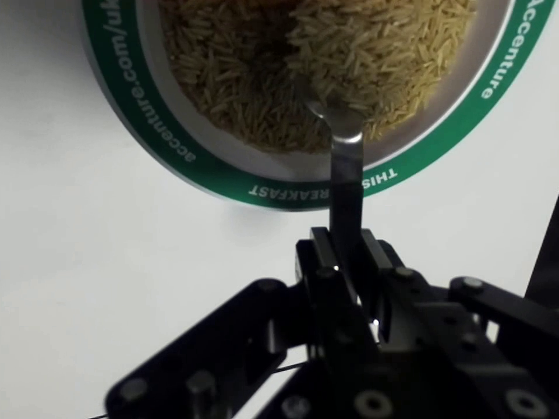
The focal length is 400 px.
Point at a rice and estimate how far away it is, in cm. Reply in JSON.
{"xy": [372, 48], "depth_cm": 15.0}
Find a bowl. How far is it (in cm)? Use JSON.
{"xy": [264, 179], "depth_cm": 17.3}
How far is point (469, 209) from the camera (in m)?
0.275
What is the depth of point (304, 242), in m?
0.151
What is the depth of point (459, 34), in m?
0.156
